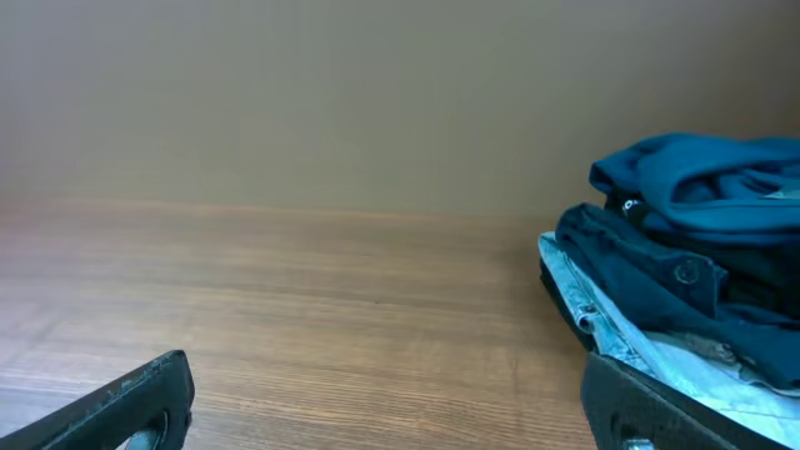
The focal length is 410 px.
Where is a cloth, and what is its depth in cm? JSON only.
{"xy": [663, 281], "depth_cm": 29.6}
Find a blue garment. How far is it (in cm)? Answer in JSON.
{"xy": [718, 185], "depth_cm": 32.1}
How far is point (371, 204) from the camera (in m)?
0.639
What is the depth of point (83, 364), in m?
0.345
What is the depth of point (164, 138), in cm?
63.1
